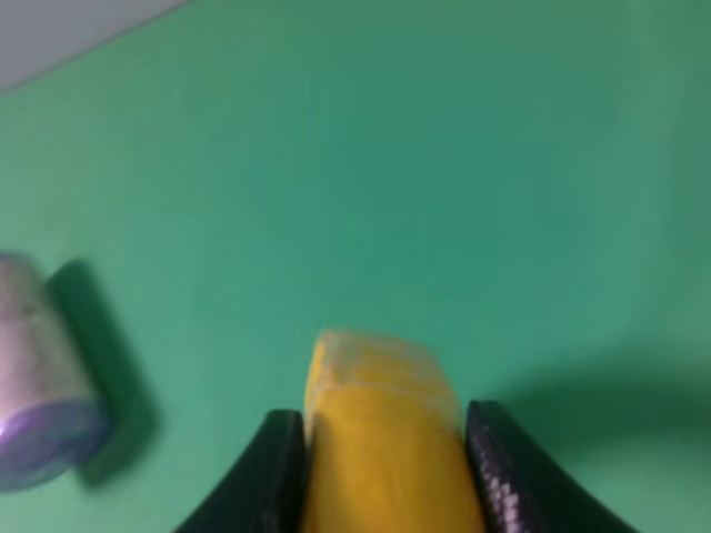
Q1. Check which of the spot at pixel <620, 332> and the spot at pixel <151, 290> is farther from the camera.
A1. the spot at pixel <151, 290>

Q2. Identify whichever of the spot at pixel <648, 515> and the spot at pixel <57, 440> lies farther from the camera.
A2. the spot at pixel <57, 440>

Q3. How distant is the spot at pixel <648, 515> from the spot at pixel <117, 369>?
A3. 25.5 cm

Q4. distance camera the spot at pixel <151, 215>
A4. 36.4 cm

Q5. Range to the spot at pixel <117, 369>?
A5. 35.2 cm

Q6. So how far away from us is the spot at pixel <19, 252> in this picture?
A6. 40.2 cm

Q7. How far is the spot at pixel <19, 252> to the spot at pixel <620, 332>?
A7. 33.4 cm

